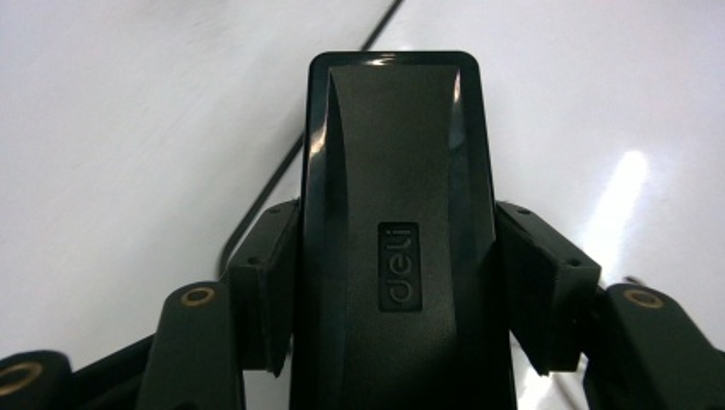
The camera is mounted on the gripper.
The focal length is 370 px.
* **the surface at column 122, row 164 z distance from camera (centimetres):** 14.0
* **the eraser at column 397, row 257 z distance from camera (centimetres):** 7.7
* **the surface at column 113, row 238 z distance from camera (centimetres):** 13.1
